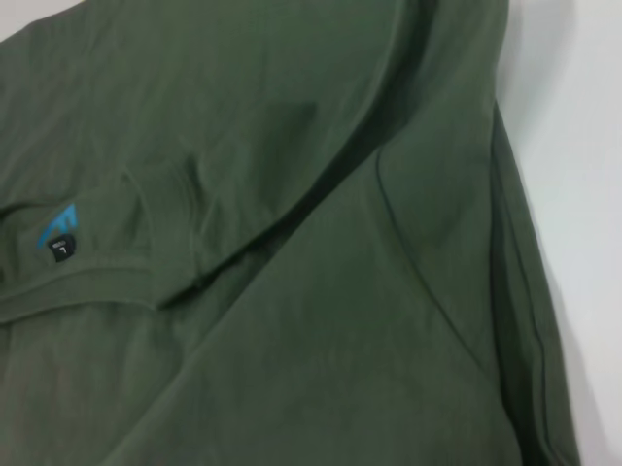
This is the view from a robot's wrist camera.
Operator: distance from camera to the spot at pixel (271, 75)?
A: 0.340 m B: 0.130 m C: 0.210 m
Robot: A
Operator: Is the separation between the spot at pixel (478, 187) and the camera under 0.4 m?
A: No B: Yes
Robot: B
Operator: How much is the distance from the spot at pixel (336, 417) to the spot at pixel (271, 75)?
A: 0.400 m B: 0.200 m
Robot: B
Operator: Camera distance of the spot at pixel (327, 131)?
A: 0.545 m B: 0.301 m
Robot: B
Operator: How far apart, point to point, are the spot at pixel (327, 131) and the spot at pixel (284, 247)?
A: 0.136 m B: 0.070 m
Robot: B
Operator: Give the depth of the spot at pixel (80, 382) relative to the camera.
A: 0.296 m B: 0.447 m
Robot: A
Operator: Pick the nearer of the spot at pixel (336, 417) and the spot at pixel (284, 247).
A: the spot at pixel (284, 247) B: the spot at pixel (336, 417)
Robot: B
